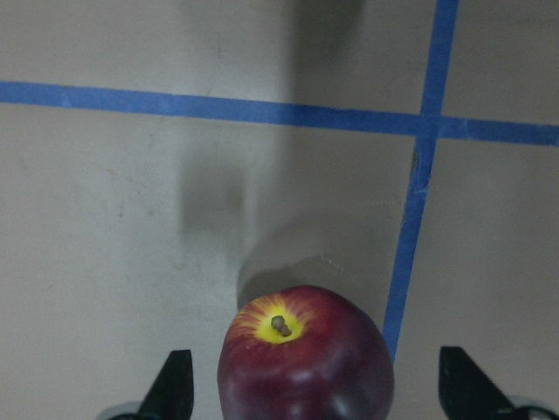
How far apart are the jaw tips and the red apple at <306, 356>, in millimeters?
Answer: 7mm
